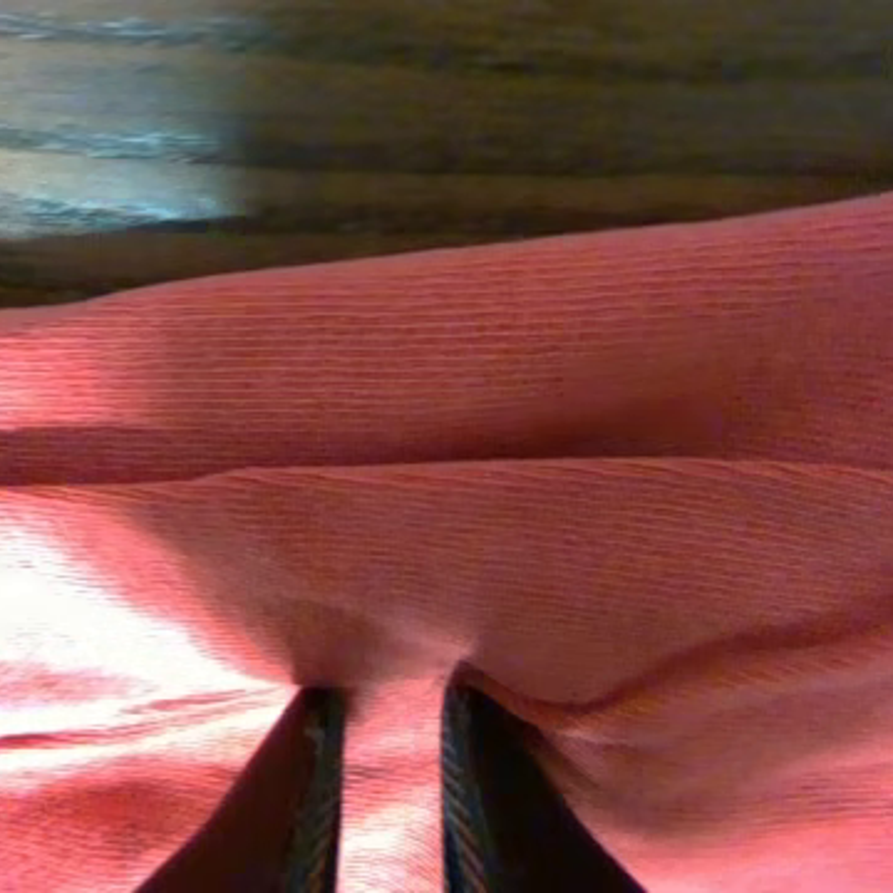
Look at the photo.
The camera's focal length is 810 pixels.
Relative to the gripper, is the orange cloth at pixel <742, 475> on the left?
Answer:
No.
